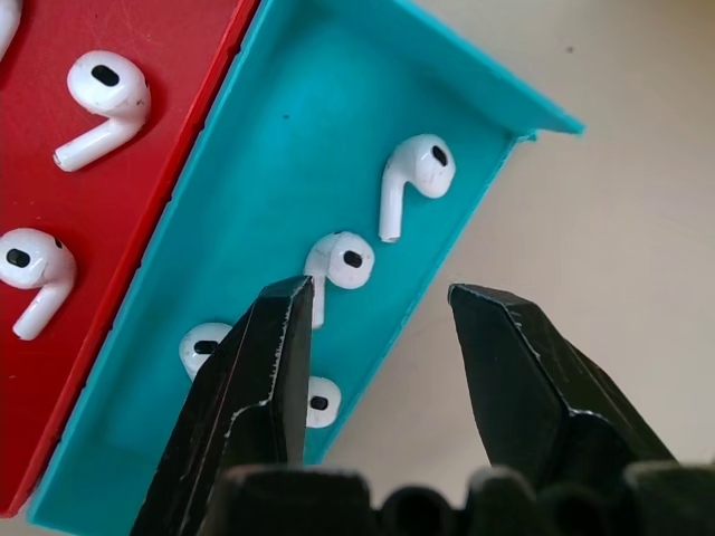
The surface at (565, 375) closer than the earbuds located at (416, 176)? yes
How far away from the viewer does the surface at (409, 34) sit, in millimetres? Around 99 mm.
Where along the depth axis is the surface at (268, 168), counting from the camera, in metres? Close to 0.119 m.
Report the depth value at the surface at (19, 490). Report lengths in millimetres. Approximately 109 mm.
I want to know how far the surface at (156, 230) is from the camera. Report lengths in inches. It's about 4.1 in away.
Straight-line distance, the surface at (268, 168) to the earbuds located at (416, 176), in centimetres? My estimate is 4.0 cm.
